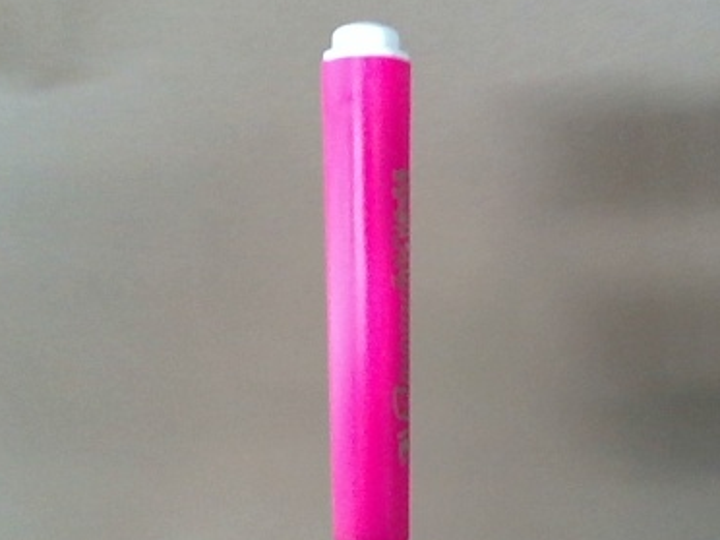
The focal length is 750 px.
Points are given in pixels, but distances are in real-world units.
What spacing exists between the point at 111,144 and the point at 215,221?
5.5cm

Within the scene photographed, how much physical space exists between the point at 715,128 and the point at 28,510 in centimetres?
42.7

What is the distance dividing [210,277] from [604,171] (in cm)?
16.7

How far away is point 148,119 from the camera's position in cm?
30.0

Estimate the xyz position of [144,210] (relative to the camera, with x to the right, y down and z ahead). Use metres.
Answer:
(-0.088, -0.024, 0.319)

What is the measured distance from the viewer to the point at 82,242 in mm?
344

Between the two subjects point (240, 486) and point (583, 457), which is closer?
point (583, 457)

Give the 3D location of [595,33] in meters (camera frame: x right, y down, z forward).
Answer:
(0.067, -0.067, 0.211)

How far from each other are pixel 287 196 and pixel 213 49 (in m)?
0.057

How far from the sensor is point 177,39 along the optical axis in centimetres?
27.9

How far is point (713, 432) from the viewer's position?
23.9 centimetres

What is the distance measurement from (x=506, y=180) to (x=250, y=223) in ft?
0.345

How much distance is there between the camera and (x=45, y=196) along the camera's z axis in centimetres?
34.4

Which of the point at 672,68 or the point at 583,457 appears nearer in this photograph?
the point at 672,68

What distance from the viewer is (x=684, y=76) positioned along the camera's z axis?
0.205 metres

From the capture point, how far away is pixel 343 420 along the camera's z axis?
0.455 feet

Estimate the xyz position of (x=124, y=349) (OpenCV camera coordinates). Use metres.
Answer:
(-0.109, 0.038, 0.357)

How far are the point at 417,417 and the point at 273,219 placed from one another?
0.094 metres

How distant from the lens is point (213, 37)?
271mm

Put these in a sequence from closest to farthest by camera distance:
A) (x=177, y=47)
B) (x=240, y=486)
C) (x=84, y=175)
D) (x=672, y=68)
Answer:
1. (x=672, y=68)
2. (x=177, y=47)
3. (x=84, y=175)
4. (x=240, y=486)

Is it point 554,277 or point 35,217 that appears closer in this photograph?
point 554,277

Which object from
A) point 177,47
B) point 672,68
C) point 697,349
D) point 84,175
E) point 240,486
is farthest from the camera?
point 240,486

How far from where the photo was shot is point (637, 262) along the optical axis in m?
0.231
